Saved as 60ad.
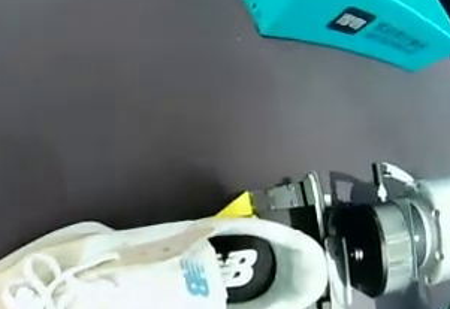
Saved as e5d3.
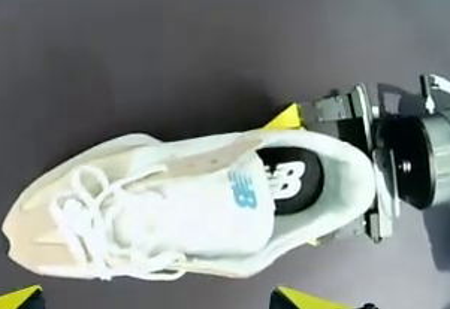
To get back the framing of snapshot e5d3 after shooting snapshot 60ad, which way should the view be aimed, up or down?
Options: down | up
down

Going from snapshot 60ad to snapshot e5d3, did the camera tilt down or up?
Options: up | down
down

